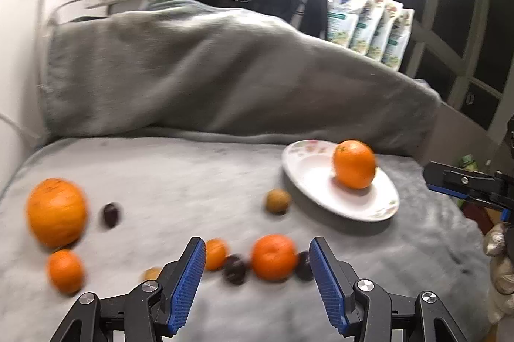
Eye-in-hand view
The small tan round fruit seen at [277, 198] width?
28 millimeters.
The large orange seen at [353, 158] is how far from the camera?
283 millimeters.
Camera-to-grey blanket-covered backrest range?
274 millimeters.
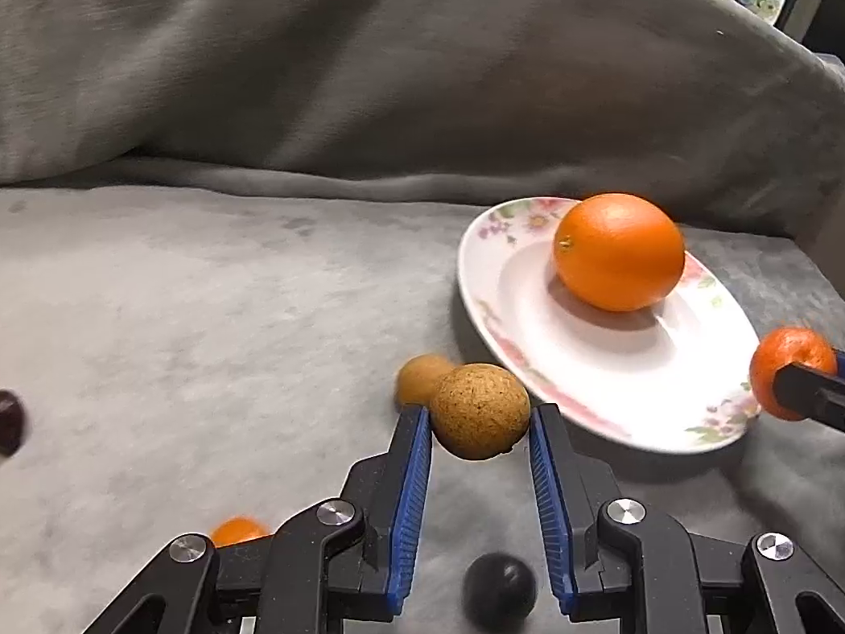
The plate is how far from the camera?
249 millimeters.
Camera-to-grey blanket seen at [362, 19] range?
239 millimeters.
